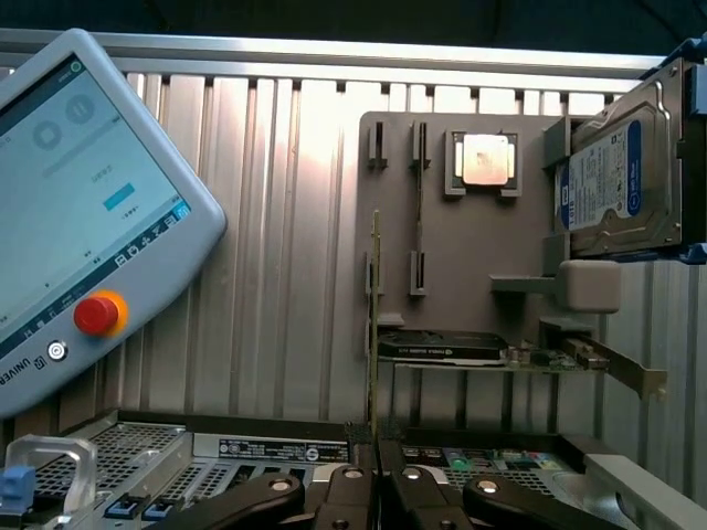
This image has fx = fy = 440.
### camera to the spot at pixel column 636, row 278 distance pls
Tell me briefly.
Depth: 38.2 cm.

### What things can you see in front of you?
I can see a touchscreen controller with a red button, a grey board holding computer parts, a hard drive, and part of an open metal chassis.

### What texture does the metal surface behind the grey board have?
Parallel ridges and grooves

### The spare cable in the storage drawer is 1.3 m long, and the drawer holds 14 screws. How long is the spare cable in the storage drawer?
The spare cable is 1.3 m long.

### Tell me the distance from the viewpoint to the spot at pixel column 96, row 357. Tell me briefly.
35.0 cm from the camera.

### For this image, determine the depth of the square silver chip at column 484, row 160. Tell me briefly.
36.3 cm or so.

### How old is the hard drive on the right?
I can't tell the hard drive's age from this photo.

